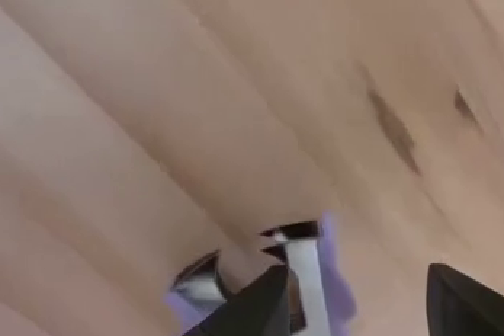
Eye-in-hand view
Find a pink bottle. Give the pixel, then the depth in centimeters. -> I can't spot any pink bottle.
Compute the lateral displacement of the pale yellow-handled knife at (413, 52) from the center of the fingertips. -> I'd need a view that shows the pale yellow-handled knife, and this one doesn't.
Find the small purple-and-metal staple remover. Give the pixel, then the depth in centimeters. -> (301, 304), 11.5 centimetres
